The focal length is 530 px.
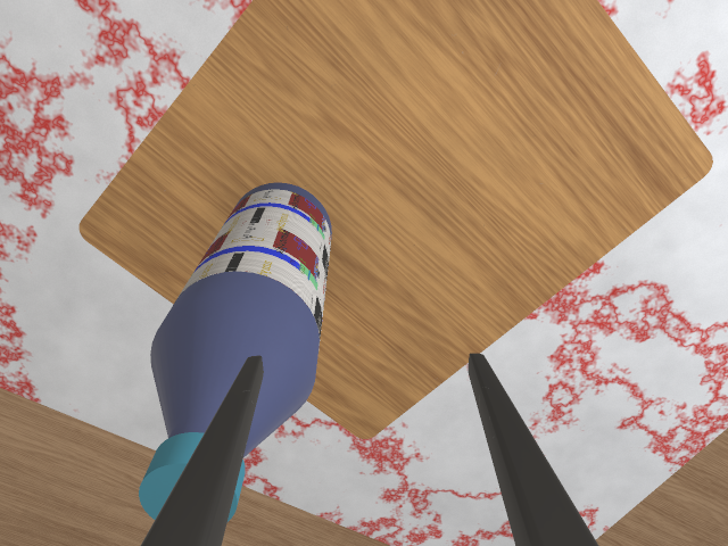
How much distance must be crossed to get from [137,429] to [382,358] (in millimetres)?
214

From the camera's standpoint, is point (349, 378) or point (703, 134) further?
point (349, 378)

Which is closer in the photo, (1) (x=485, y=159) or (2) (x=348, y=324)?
(1) (x=485, y=159)

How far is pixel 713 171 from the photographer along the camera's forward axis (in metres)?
0.35

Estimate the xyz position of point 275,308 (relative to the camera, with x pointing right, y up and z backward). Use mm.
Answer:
(-35, -14, -211)

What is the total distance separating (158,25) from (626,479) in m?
0.51

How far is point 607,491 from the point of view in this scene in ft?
1.56

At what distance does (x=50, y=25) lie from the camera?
305mm

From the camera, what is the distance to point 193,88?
0.32 m

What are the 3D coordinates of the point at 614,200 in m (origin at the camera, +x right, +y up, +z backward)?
(0.168, 0.048, -0.355)

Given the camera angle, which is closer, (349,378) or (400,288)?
(400,288)

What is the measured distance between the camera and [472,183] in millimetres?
348

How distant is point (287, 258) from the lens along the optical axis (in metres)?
0.25

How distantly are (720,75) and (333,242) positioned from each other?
0.26m

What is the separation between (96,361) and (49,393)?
0.175ft

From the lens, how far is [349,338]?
40.1 centimetres

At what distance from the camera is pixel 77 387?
1.374 ft
